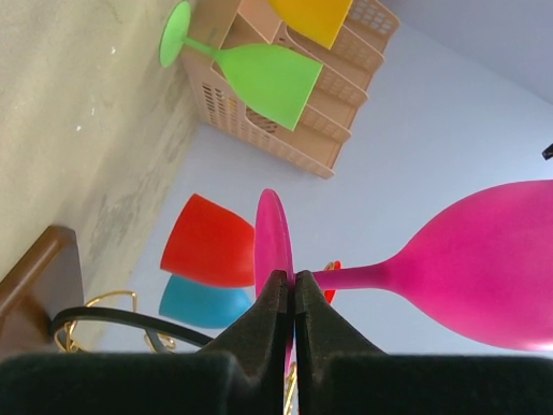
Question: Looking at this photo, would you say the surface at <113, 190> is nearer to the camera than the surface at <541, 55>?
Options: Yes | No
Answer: Yes

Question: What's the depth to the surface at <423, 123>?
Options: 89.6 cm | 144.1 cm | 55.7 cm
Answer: 89.6 cm

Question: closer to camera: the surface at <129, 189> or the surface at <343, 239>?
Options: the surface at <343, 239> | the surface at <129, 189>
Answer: the surface at <129, 189>

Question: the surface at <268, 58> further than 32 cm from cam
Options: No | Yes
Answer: Yes

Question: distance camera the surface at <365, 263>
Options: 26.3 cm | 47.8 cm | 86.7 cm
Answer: 86.7 cm

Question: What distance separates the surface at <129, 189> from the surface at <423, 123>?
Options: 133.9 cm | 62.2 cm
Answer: 62.2 cm

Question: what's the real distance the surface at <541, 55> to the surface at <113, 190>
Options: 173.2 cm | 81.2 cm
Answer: 81.2 cm

